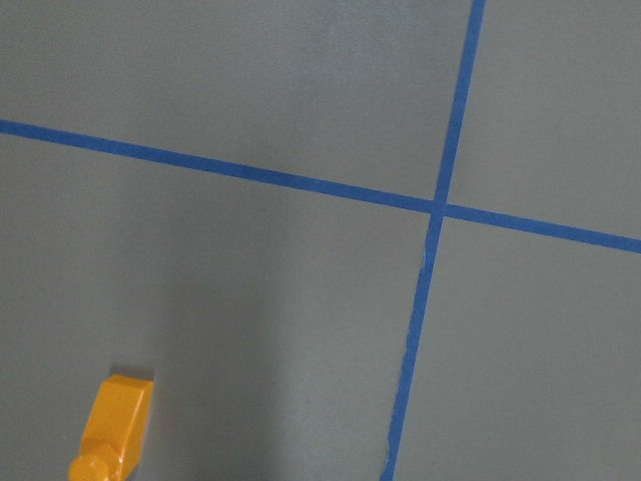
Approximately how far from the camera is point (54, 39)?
1.136 ft

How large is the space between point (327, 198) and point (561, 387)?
0.752 ft

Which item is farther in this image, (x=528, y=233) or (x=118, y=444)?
(x=528, y=233)

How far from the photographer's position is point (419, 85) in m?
0.349

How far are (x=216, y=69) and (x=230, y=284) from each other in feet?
0.530

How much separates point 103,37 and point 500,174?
1.035ft

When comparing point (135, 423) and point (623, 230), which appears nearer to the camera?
point (135, 423)

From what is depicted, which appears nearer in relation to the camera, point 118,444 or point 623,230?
point 118,444

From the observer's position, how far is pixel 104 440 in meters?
0.317

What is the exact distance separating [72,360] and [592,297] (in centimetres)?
39.7

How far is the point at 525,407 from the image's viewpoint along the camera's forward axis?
35.3 cm

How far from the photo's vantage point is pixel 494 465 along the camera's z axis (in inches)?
13.89

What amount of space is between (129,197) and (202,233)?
0.200ft

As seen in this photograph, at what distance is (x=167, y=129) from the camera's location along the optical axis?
1.141ft

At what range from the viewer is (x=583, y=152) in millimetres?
350

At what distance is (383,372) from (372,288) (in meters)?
0.064

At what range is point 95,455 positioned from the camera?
12.06 inches

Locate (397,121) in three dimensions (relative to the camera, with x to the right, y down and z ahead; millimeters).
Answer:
(57, -88, 349)

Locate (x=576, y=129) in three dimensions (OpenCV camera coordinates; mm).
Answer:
(193, -83, 350)

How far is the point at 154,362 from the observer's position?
350 mm

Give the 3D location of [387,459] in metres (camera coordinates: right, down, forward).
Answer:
(0.050, 0.168, 0.352)
